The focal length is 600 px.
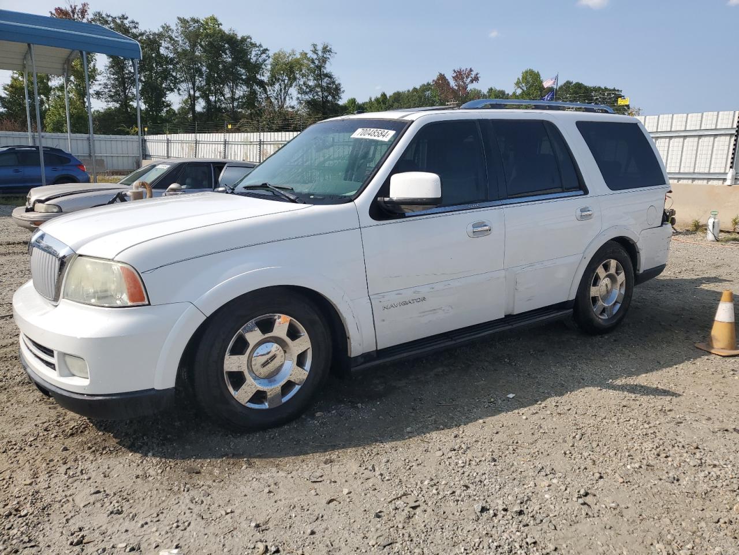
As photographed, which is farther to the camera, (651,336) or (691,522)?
(651,336)

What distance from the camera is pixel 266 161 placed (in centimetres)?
470

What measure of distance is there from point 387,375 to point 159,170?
7082 millimetres

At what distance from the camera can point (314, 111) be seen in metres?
62.5

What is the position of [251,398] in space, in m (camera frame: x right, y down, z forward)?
(-0.67, 0.69, 3.41)

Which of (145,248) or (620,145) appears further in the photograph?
(620,145)

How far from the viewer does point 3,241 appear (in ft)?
34.0

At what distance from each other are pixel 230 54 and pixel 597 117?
66390 millimetres

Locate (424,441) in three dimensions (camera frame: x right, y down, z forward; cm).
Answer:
(32, 94, 343)

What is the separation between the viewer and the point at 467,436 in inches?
138

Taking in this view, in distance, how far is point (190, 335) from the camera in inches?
122

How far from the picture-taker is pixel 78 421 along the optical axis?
12.0 feet

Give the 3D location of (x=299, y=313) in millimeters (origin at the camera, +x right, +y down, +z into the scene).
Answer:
(-401, 205, 3449)

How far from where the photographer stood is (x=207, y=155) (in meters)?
27.0

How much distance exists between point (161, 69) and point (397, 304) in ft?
217

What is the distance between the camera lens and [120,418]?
10.1ft

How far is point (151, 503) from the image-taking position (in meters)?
2.82

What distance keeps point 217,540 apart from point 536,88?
272 feet

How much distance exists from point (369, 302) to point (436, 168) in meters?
1.10

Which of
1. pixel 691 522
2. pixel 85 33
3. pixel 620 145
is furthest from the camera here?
pixel 85 33

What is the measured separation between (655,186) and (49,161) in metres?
16.3

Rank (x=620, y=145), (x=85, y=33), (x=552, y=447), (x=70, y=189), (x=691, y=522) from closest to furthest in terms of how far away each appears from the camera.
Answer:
1. (x=691, y=522)
2. (x=552, y=447)
3. (x=620, y=145)
4. (x=70, y=189)
5. (x=85, y=33)
